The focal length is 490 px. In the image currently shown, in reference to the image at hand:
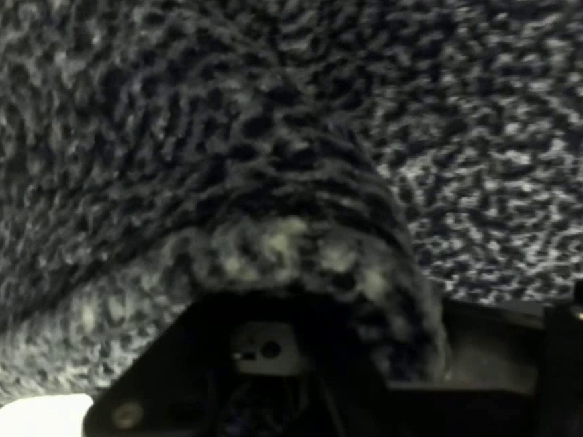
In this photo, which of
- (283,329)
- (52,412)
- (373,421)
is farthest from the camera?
(52,412)

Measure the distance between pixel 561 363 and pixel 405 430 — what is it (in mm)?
38

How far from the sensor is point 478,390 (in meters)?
0.10

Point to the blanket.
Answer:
(87,158)

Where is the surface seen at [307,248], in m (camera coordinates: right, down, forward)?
(0.003, 0.006, 0.103)

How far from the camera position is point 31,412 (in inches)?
14.73

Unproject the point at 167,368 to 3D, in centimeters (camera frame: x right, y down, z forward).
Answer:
(-2.5, 3.0, 9.7)

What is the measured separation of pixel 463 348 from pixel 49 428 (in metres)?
0.39

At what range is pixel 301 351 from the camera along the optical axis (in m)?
0.10

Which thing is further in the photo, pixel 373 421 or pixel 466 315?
pixel 466 315

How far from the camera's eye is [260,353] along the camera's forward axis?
0.12 m

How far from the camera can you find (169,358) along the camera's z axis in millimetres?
101

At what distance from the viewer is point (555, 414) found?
3.17 inches

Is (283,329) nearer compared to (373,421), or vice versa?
(373,421)

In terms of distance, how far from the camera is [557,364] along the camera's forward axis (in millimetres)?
96

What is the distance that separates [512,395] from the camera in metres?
0.09

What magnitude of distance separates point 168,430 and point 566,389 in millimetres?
69
